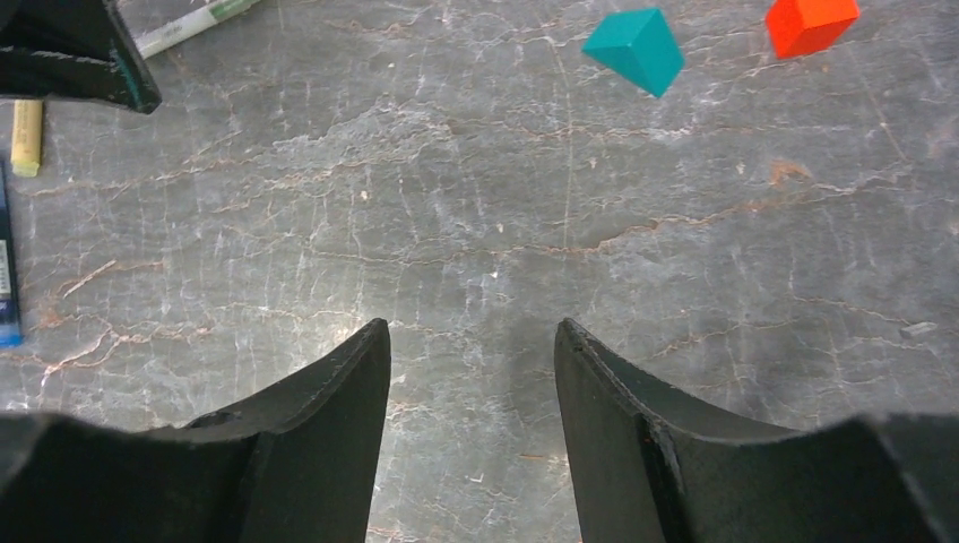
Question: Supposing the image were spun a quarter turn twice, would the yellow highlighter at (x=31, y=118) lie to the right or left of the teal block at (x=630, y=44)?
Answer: Right.

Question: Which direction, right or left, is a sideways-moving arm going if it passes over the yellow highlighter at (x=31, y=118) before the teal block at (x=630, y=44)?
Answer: Right.

